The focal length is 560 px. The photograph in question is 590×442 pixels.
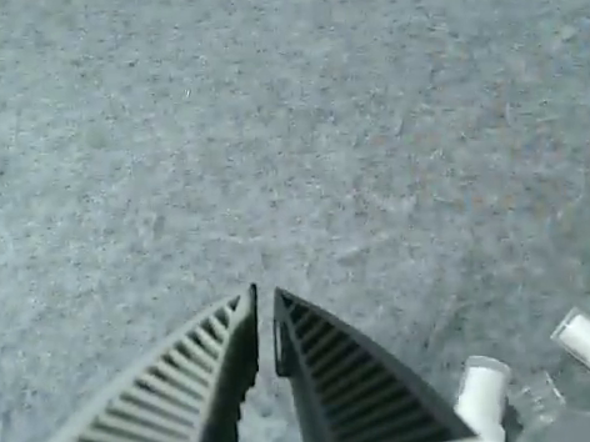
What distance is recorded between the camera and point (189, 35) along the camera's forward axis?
15.74 inches

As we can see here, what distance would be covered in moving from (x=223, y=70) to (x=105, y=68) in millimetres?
83

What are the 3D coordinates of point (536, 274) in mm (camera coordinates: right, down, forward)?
(118, 26, 272)

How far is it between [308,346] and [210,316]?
0.02 m

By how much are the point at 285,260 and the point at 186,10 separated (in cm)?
22.3

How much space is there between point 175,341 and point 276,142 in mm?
247

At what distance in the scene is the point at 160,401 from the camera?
9.2 cm

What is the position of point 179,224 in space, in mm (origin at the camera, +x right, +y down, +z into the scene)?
(-64, 2, 316)

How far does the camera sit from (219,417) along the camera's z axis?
95 mm

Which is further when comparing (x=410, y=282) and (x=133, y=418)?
(x=410, y=282)

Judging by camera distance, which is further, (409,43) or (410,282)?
(409,43)

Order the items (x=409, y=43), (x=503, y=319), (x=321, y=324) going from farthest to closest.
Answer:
(x=409, y=43), (x=503, y=319), (x=321, y=324)

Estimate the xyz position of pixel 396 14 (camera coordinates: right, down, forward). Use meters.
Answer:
(0.071, -0.145, 0.390)

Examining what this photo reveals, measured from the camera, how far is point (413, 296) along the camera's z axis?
10.73 inches

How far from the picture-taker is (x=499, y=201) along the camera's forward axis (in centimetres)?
29.9

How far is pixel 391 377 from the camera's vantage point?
0.10 m

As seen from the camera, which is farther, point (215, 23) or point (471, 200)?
point (215, 23)

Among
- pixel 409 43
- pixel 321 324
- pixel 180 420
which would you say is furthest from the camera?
pixel 409 43

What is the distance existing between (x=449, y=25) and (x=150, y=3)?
0.713 feet

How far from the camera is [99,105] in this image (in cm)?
37.5

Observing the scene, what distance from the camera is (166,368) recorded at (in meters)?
0.10

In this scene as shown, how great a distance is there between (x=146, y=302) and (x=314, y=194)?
10.6 cm

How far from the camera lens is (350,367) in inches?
3.99
